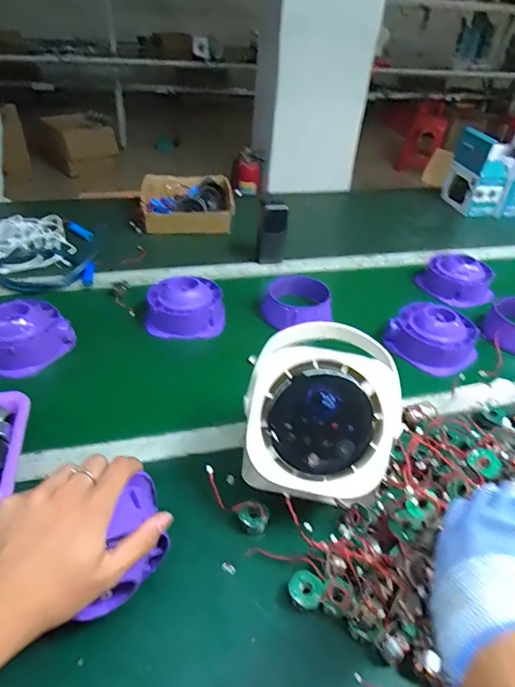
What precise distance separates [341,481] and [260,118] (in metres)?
2.231

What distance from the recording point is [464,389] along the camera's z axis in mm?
682

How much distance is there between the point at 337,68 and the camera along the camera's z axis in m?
2.142

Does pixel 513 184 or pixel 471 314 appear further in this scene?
pixel 513 184

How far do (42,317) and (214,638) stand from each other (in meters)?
0.515

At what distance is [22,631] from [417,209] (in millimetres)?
1294

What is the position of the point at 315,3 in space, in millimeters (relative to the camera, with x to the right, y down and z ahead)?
(246, -1450, 1940)

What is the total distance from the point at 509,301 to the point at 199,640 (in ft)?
2.356

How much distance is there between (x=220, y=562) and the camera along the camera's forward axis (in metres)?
0.471

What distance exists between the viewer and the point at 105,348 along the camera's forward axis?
827 millimetres

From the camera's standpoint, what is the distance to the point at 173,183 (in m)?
1.141

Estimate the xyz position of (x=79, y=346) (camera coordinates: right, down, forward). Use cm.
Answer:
(-32.1, 0.6, 82.1)

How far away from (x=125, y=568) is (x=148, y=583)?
0.117m

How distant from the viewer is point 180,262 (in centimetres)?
100.5

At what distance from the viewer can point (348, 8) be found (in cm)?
197.3

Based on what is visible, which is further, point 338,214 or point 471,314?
point 338,214

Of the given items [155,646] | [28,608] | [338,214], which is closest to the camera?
[28,608]

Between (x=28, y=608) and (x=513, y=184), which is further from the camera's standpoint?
(x=513, y=184)

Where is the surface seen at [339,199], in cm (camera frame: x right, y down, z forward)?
(22.8, -40.1, 126.1)

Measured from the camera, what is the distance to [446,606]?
0.898 ft

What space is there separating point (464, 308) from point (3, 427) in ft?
2.668

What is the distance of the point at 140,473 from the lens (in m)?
0.409

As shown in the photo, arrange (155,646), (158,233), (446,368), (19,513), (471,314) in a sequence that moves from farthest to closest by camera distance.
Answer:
(158,233) → (471,314) → (446,368) → (155,646) → (19,513)
